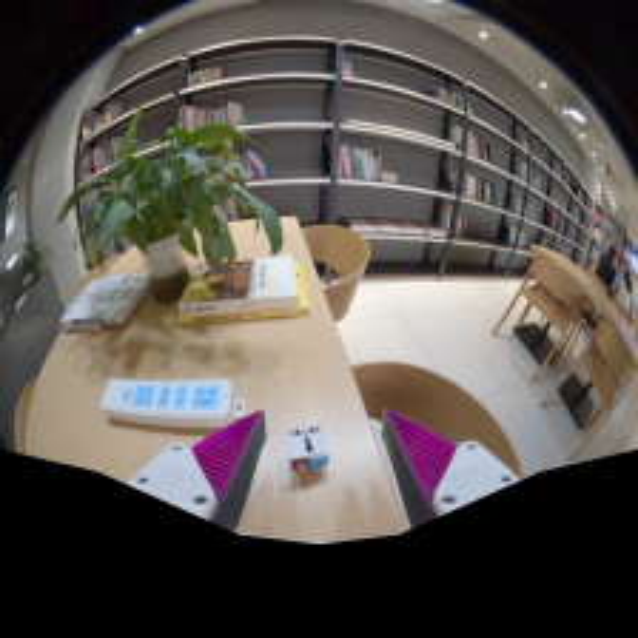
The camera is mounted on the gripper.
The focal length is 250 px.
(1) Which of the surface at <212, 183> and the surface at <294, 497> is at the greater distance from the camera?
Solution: The surface at <212, 183> is farther.
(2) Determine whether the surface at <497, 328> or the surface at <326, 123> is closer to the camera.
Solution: It looks like the surface at <326, 123> is nearer.
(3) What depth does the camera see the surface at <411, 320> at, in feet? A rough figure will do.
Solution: About 5ft from the camera.
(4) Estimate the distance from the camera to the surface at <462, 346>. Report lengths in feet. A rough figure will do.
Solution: Depth: 5ft.
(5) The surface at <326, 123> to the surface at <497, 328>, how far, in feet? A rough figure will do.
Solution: Roughly 6ft.
